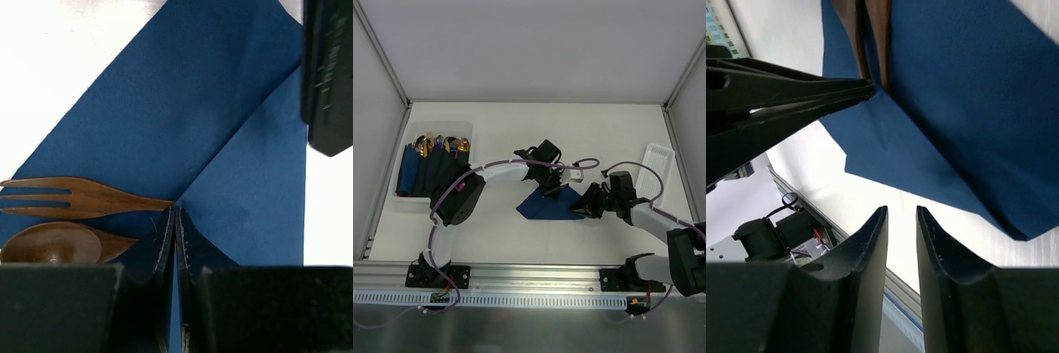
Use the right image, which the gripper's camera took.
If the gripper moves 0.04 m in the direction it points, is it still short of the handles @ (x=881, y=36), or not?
yes

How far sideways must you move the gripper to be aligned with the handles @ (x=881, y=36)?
left 0.011 m

